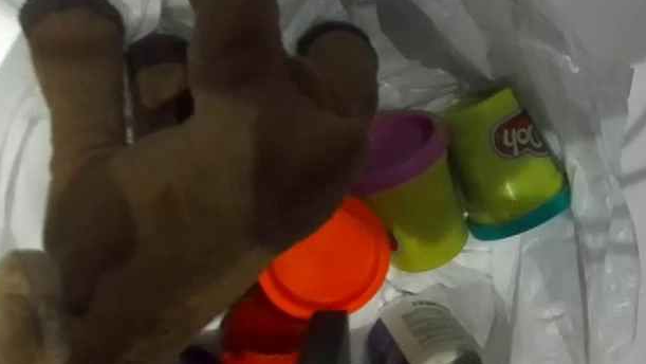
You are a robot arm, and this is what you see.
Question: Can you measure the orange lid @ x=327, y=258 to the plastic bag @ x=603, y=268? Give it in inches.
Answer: 4.5in

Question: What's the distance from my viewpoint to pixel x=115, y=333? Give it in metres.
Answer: 0.210m

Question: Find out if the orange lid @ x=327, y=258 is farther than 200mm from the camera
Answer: yes

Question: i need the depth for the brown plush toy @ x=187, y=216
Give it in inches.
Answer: 8.2in

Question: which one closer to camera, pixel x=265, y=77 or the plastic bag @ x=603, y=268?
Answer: pixel x=265, y=77

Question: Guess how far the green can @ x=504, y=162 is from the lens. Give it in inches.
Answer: 12.1in

